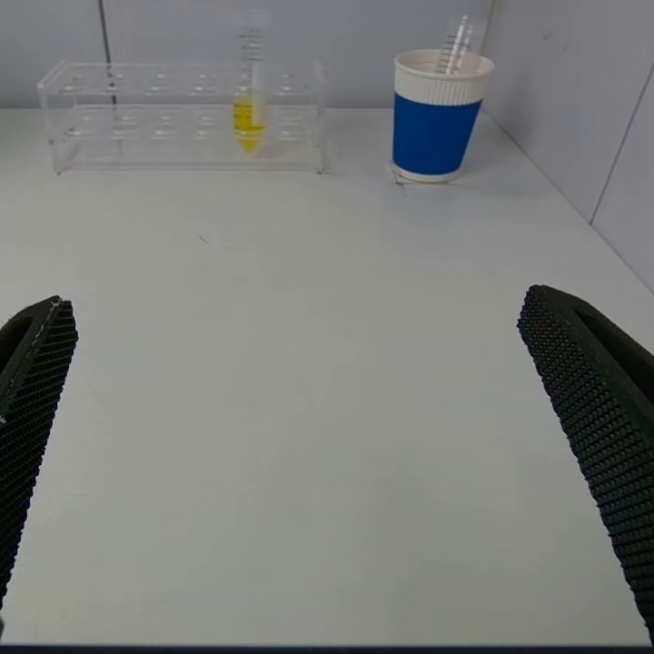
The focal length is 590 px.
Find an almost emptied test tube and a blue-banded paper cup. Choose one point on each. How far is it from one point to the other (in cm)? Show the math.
Almost emptied test tube: at (250, 112), depth ≈ 49.6 cm
Blue-banded paper cup: at (440, 98), depth ≈ 45.0 cm
Difference across the image ≈ 14.5 cm
Depth difference = 49.6 - 45.0 = 4.6 cm
Distance = √(difference across the image² + depth difference²) = √(14.5² + 4.6²) = 15.2 cm
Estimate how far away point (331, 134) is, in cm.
59.3
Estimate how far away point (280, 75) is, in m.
0.65
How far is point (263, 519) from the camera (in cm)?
24.8
